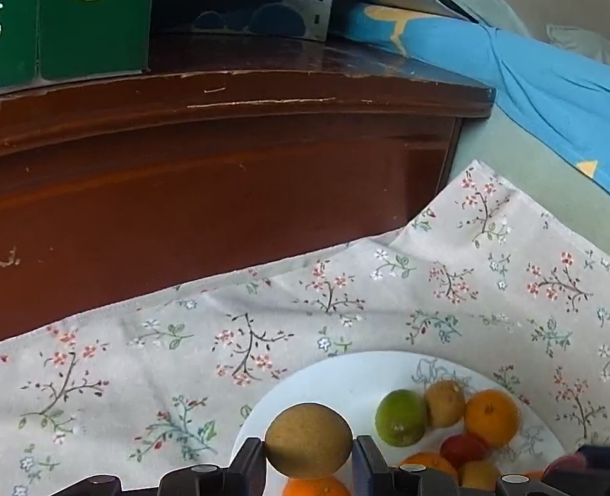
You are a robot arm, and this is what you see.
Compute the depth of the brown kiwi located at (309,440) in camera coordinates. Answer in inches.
5.5 in
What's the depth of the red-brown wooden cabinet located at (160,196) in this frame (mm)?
284 mm
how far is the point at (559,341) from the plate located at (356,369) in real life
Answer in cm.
19.5 cm
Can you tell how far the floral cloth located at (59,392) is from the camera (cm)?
24.7 cm
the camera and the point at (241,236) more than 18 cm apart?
yes
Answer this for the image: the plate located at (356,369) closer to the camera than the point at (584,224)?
yes
